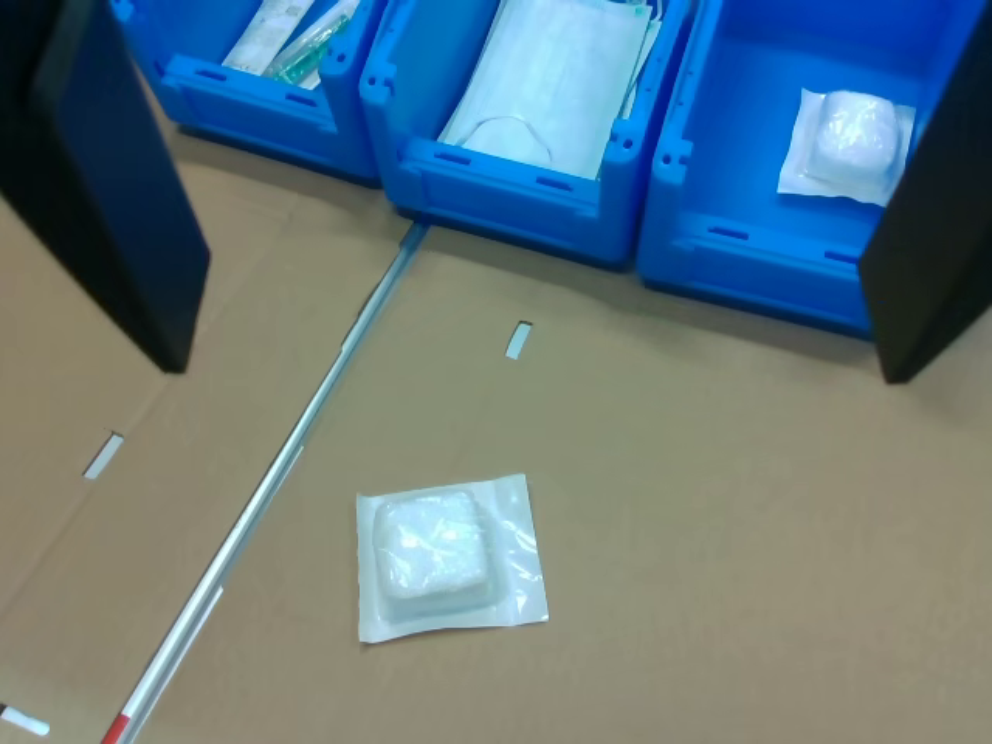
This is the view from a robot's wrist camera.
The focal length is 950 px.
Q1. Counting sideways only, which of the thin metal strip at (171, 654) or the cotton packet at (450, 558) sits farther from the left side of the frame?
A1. The cotton packet.

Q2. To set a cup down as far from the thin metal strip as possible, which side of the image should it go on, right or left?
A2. Right.

